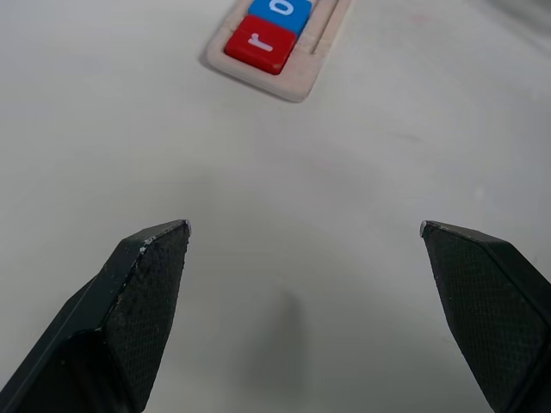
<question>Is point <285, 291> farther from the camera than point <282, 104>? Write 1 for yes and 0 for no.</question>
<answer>0</answer>
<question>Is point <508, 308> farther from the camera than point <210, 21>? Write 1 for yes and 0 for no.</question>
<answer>0</answer>
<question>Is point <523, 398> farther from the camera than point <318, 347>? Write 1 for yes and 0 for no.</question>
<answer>0</answer>
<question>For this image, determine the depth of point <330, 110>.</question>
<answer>7.0 inches</answer>
